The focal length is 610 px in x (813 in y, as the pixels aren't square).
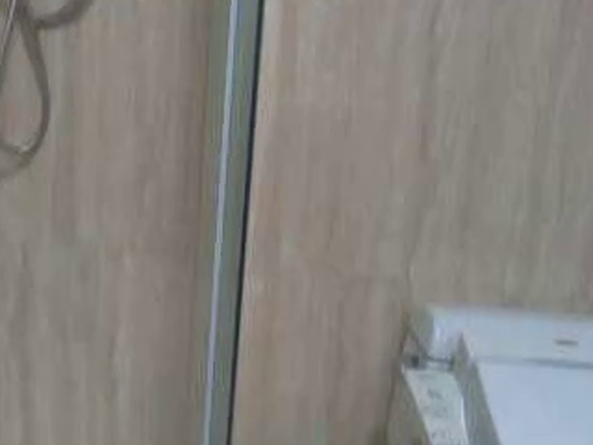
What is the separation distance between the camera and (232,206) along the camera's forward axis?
3.006 feet

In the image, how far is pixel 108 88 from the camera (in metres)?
1.257

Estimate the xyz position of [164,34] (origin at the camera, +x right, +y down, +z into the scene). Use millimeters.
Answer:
(-278, -295, 1262)

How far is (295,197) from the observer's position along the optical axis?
135.7cm

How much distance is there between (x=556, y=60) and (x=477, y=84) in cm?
17.0

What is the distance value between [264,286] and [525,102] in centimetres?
63.3

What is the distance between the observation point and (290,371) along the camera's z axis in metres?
1.412

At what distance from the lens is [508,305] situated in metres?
1.466

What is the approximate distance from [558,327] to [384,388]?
374mm

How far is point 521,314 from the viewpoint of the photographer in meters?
1.349

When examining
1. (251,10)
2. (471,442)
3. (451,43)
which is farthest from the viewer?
(451,43)

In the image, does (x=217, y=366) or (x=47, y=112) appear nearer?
(x=217, y=366)

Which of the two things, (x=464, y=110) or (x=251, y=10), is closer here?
(x=251, y=10)

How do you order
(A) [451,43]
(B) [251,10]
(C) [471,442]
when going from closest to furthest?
(B) [251,10] < (C) [471,442] < (A) [451,43]

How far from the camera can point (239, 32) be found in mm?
881

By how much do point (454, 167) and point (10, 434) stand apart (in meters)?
1.111

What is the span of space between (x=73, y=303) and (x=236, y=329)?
20.59 inches

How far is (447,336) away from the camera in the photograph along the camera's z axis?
1.250 metres

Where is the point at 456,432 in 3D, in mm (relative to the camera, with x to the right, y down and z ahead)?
(273, 274, 1084)

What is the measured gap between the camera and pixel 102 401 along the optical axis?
1342 mm

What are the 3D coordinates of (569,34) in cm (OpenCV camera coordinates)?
(56.5, -29.3, 139.9)

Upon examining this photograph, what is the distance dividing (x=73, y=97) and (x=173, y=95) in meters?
0.213
